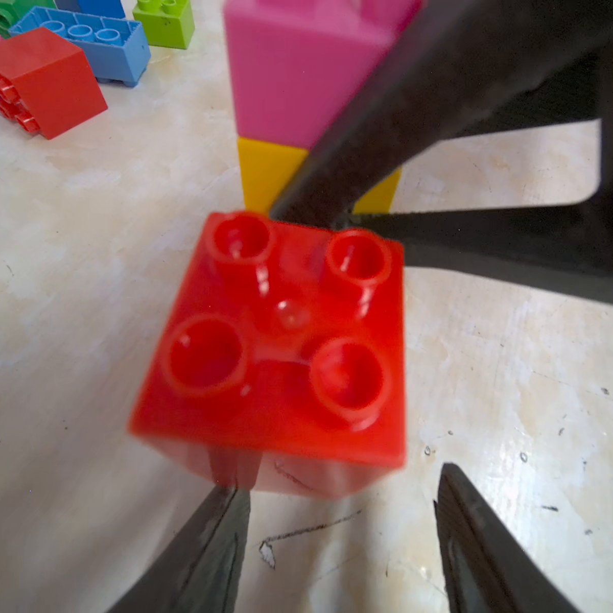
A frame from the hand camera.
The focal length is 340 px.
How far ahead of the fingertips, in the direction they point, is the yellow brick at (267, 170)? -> 6 mm
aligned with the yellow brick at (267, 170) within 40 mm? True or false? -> False
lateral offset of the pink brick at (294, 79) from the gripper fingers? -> Left: 7 mm
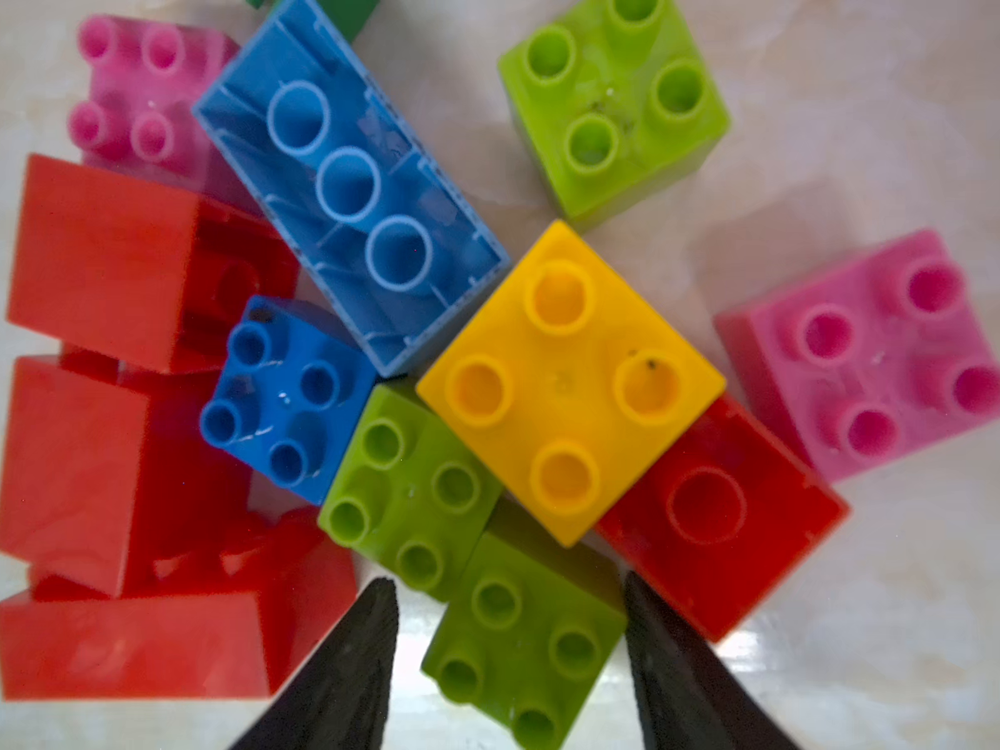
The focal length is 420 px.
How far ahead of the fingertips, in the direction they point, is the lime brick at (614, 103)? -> 25 mm
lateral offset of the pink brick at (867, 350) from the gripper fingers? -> Right: 60 mm
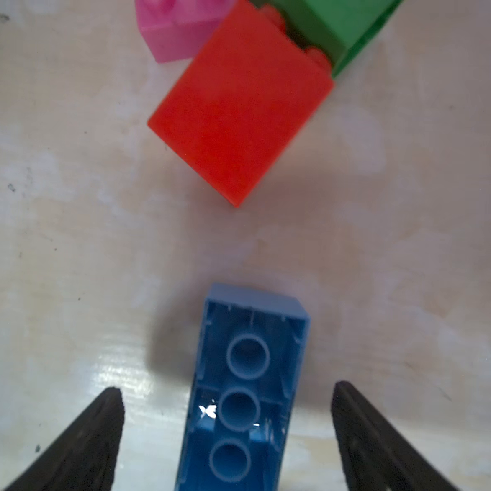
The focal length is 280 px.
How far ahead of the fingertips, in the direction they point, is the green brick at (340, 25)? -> 24 mm
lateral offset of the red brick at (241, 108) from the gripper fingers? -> Right: 3 mm
